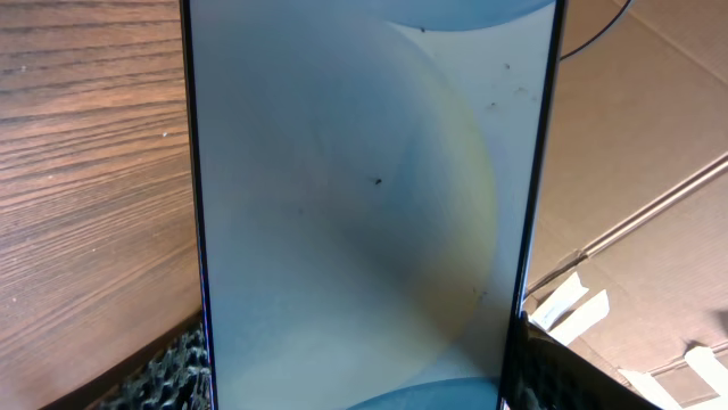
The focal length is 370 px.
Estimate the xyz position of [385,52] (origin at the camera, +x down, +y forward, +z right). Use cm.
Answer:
(-2.9, 7.0, 0.4)

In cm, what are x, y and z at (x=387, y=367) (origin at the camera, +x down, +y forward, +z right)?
(3.9, 9.0, 0.5)

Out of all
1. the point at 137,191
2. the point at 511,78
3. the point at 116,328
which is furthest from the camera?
the point at 116,328

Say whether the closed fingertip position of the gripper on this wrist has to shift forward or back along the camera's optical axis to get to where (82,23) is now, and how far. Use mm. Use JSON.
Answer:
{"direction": "forward", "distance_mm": 34}

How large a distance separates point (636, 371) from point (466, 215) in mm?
1081

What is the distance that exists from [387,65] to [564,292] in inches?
38.16

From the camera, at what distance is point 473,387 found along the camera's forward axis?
89 millimetres

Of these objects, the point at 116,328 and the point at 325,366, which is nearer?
the point at 325,366

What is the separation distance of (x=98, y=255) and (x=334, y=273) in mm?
220

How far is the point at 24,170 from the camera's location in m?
0.15

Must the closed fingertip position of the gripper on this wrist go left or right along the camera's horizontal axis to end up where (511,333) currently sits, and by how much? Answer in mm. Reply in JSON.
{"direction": "right", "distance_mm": 35}

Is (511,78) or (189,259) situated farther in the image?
(189,259)

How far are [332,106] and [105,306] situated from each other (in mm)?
302

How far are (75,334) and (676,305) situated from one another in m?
1.01

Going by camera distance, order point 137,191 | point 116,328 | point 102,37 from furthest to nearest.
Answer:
1. point 116,328
2. point 137,191
3. point 102,37

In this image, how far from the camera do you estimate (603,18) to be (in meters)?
0.65

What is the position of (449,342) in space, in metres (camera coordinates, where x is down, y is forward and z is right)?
(0.032, 0.087, 0.020)

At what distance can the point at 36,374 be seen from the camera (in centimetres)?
27.9

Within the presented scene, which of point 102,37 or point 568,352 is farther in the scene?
point 102,37

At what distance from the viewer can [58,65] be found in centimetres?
13.3

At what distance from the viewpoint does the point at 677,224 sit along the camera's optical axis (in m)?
0.71

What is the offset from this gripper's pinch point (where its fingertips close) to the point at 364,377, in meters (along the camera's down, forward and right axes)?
(0.009, -0.004, 0.001)

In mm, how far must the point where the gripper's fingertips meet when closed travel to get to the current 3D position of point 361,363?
7

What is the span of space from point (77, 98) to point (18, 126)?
2.2 centimetres

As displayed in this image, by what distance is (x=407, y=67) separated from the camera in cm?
7.1

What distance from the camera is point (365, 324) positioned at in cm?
8.6

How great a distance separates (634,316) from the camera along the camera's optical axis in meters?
0.82
